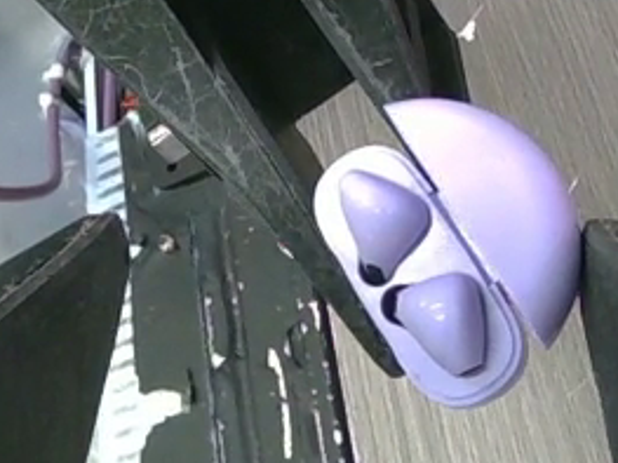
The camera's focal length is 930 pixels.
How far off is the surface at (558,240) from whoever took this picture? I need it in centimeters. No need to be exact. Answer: 14 cm
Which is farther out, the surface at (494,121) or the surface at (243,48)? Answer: the surface at (243,48)
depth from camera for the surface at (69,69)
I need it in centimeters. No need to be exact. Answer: 57 cm
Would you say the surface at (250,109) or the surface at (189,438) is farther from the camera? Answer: the surface at (189,438)
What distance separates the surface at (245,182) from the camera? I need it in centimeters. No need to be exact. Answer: 18 cm
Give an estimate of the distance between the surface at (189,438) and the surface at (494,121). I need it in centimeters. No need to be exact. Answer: 33 cm
